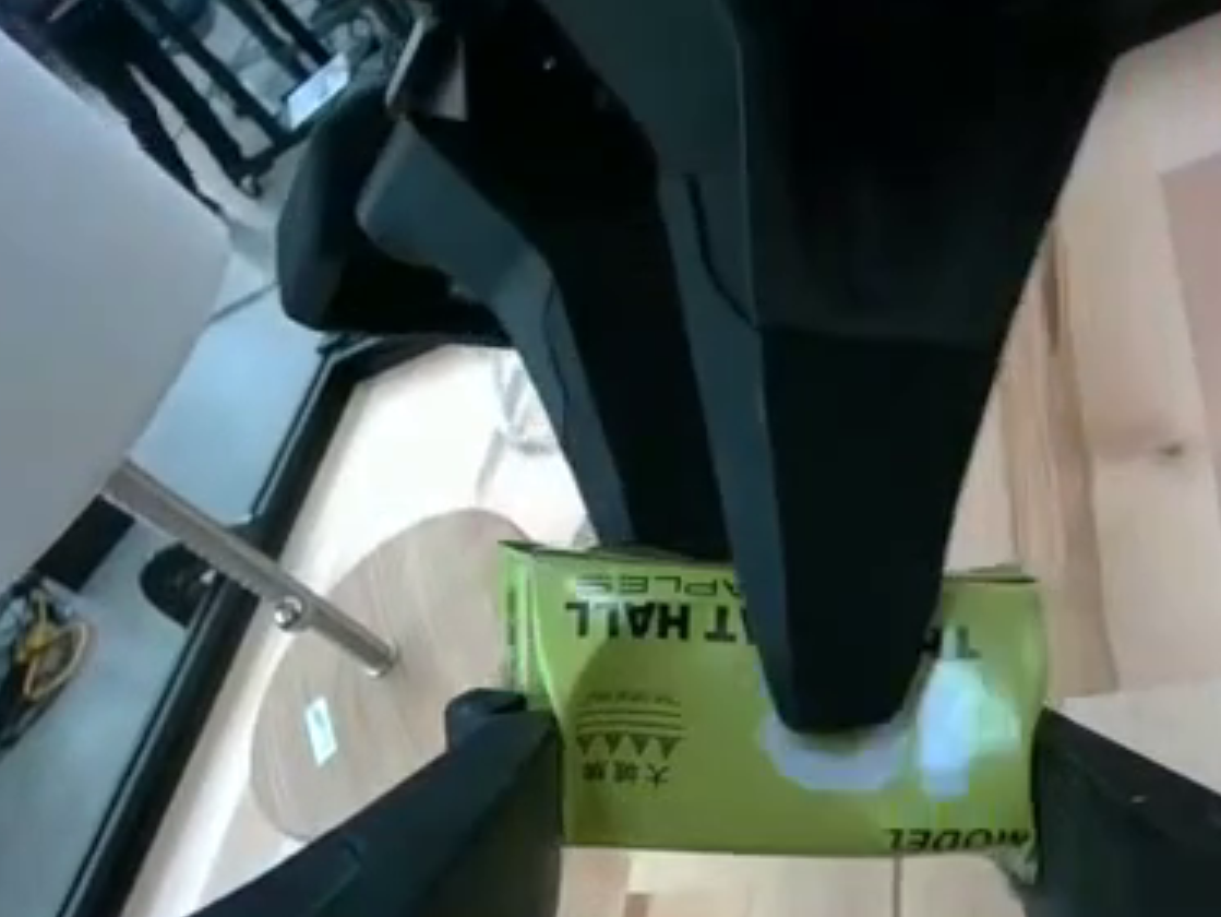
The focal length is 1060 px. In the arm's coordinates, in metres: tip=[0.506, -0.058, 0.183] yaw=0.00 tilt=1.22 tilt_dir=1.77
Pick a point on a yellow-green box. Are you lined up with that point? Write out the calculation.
Yellow-green box: at (764, 705)
Going straight down, the gripper lands at: (787, 747)
Gap right in the image: about 0.003 m
Gap up in the image: about -0.003 m
Image right, in the arm's axes = (cos(yaw), sin(yaw)) = (cos(0.00), sin(0.00)) = (1.000, 0.000)
Image up, in the arm's axes = (-sin(yaw), cos(yaw)) = (0.000, 1.000)
Move = gap right * image right + gap up * image up = 0.003 * (1.000, 0.000) + (-0.003) * (0.000, 1.000) = (0.003, -0.003) m
Goal = tip + move = (0.506, -0.058) + (0.003, -0.003) = (0.509, -0.061) m
Distance to move = sqrt(0.003^2 + (-0.003)^2) = 0.004 m
Lined up (within 0.02 m)? 0.004 < 0.02, so yes
